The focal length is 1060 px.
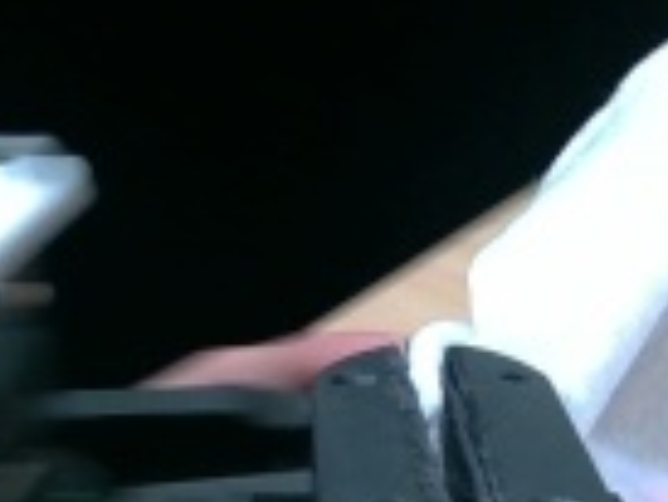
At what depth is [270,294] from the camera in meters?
1.083

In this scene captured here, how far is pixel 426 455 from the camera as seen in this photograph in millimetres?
88

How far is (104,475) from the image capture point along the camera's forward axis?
0.175 m

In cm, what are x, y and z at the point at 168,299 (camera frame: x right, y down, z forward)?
(-16.1, 4.9, 103.2)

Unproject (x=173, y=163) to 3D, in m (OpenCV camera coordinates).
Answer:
(-0.153, -0.081, 1.029)

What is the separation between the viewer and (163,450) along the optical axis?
175 mm

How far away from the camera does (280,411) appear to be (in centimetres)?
17.6

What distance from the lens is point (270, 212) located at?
42.61 inches

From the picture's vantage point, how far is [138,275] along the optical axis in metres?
1.017

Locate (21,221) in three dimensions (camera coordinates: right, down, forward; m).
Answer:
(-0.038, -0.003, 0.130)

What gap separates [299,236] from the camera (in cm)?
109.9

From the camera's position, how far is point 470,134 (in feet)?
3.934
